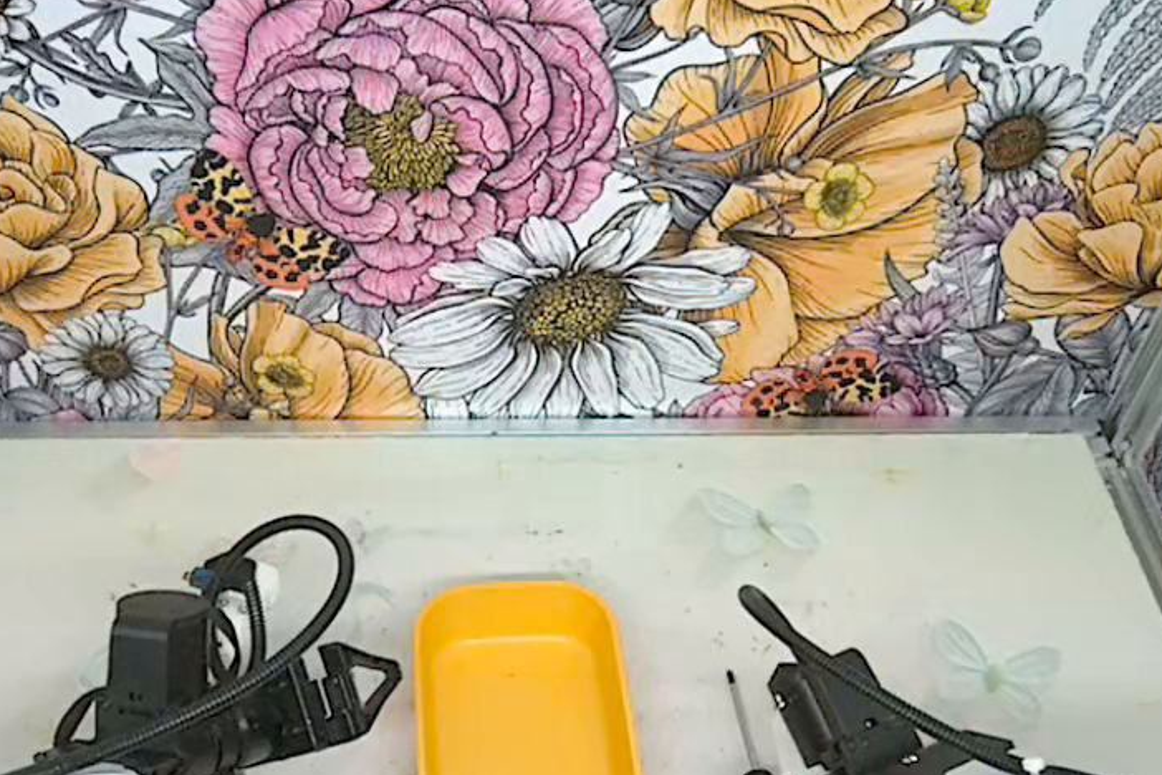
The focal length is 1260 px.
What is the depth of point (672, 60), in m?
0.990
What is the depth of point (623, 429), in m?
1.283
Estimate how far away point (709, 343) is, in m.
1.205
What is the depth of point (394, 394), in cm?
125.3
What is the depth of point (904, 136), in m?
1.040
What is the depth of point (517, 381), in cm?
124.4
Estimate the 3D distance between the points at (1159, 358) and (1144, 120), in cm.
25.6
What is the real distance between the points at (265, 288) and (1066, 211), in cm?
71.2
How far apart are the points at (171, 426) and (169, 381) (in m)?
0.059
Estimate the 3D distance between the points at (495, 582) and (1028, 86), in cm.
59.6
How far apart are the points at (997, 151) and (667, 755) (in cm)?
57.1
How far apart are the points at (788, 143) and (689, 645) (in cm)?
43.0
